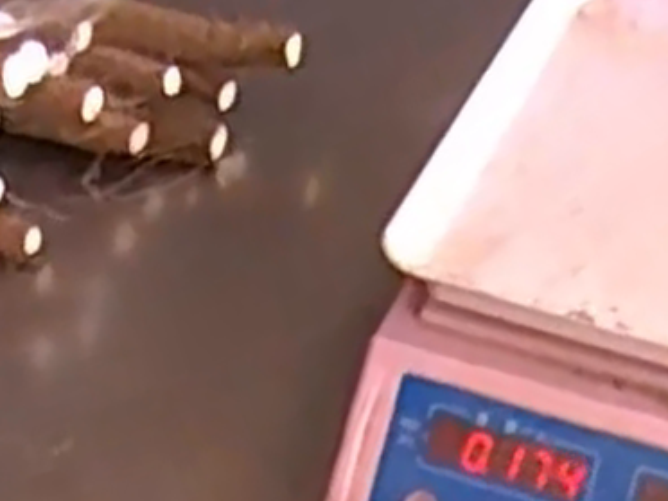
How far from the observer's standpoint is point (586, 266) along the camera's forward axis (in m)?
0.561

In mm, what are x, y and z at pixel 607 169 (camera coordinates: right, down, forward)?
(120, -35, 618)

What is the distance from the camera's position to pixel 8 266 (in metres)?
0.763

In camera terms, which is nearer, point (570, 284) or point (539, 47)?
point (570, 284)

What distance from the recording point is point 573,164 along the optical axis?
620mm

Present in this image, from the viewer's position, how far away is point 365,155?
89.0 cm

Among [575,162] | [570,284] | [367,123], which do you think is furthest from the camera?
[367,123]

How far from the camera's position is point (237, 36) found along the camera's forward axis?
2.636 ft

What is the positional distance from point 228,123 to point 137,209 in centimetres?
7.6

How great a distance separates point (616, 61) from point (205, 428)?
10.24 inches

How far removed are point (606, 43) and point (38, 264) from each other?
1.026 feet

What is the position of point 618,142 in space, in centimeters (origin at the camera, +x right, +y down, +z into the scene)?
(12.8, -4.8, 63.4)

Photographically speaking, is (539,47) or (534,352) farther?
(539,47)

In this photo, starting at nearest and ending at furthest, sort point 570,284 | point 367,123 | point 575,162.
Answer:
point 570,284 → point 575,162 → point 367,123

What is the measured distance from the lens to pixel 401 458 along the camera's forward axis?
57.5 cm

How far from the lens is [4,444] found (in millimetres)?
676

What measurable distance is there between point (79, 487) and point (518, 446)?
205 millimetres

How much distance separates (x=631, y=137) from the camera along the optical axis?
2.087 ft

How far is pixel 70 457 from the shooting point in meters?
0.665

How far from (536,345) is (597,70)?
0.174 metres

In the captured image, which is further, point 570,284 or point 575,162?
point 575,162

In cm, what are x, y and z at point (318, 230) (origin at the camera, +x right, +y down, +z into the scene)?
(-0.9, -1.3, 91.8)

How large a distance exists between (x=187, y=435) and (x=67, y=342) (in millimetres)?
145
